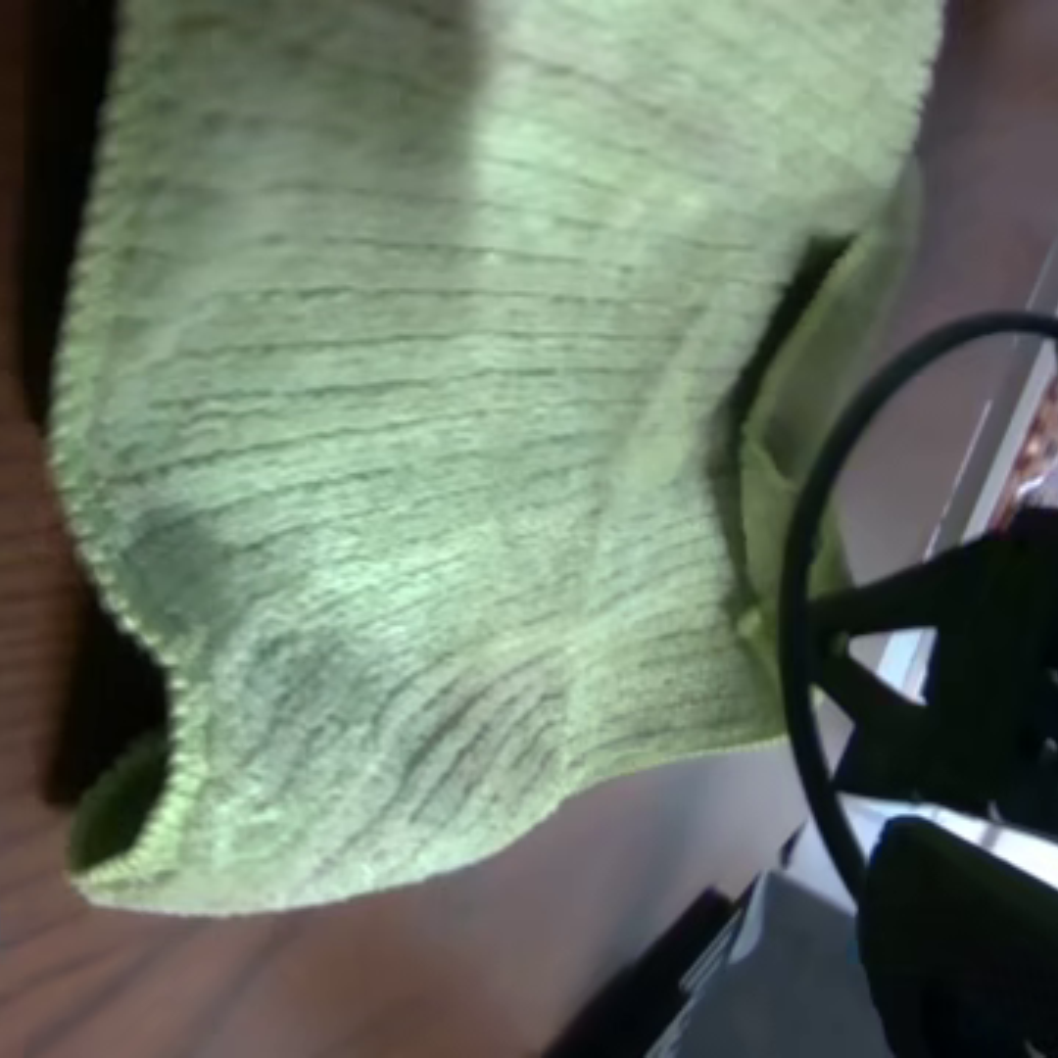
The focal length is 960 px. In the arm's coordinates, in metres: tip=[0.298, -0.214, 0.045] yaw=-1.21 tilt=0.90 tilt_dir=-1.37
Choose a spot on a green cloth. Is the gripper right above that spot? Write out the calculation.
Green cloth: at (462, 216)
Going straight down, the gripper lands at: (66, 638)
Gap right in the picture ~ 0.072 m
Gap up in the picture ~ 0.041 m
Picture right, in the arm's axes = (cos(yaw), sin(yaw)) = (cos(-1.21), sin(-1.21)) = (0.353, -0.936)
Picture up, in the arm's axes = (-sin(yaw), cos(yaw)) = (0.936, 0.353)
Move = gap right * picture right + gap up * picture up = 0.072 * (0.353, -0.936) + 0.041 * (0.936, 0.353) = (0.064, -0.053) m
Target = tip + move = (0.298, -0.214) + (0.064, -0.053) = (0.362, -0.267) m
Distance to move = sqrt(0.064**2 + (-0.053)**2) = 0.083 m
Lined up (within 0.02 m)? 0.083 >= 0.02, so no
